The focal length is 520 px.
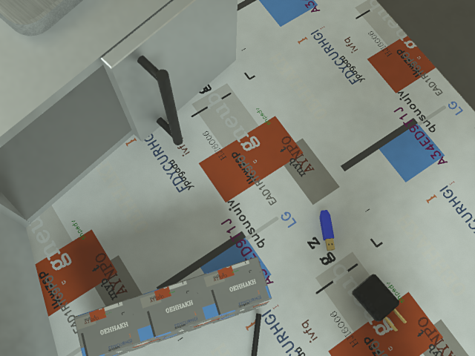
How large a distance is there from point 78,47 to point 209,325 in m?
0.299

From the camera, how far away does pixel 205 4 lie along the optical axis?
1.579ft

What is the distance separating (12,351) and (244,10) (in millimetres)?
464

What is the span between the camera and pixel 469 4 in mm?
1712

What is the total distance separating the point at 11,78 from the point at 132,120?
5.32 inches

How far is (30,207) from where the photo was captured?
560 mm

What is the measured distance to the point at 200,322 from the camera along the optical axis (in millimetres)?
458

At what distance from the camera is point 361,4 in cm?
66.2

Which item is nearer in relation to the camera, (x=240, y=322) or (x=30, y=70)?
(x=30, y=70)

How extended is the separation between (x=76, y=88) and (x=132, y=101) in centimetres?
13.0

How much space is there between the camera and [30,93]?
43.0 cm

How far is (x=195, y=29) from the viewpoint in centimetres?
50.0

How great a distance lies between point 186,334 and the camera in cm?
53.4

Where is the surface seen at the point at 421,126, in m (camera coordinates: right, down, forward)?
(0.215, -0.060, 0.611)

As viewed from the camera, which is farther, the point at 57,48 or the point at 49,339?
the point at 49,339

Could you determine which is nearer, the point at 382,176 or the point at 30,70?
the point at 30,70

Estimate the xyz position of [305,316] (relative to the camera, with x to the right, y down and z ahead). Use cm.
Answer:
(7.0, 14.4, 54.2)
